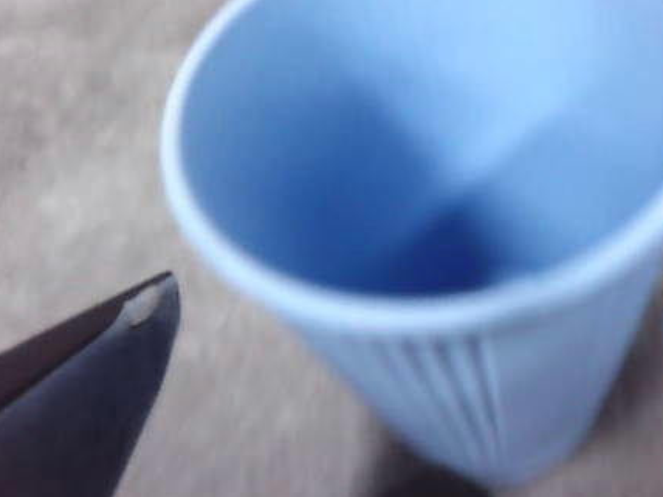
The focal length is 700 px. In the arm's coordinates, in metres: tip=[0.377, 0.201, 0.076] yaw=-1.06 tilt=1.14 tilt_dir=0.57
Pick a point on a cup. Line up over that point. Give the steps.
Cup: pixel (446, 174)
Going straight down, the gripper lands at: (451, 420)
Offset right in the image ≈ 0.003 m
Offset up in the image ≈ 0.035 m
Image right, in the arm's axes = (cos(yaw), sin(yaw)) = (cos(-1.06), sin(-1.06)) = (0.489, -0.872)
Image up, in the arm's axes = (-sin(yaw), cos(yaw)) = (0.872, 0.489)
Move = offset right × image right + offset up × image up = 0.003 × (0.489, -0.872) + 0.035 × (0.872, 0.489) = (0.032, 0.014) m
Goal = tip + move = (0.377, 0.201) + (0.032, 0.014) = (0.409, 0.215) m
Length of the move = √(0.032² + 0.014²) = 0.035 m
Lined up before the move (within 0.02 m)? 0.035 ≥ 0.02, so no
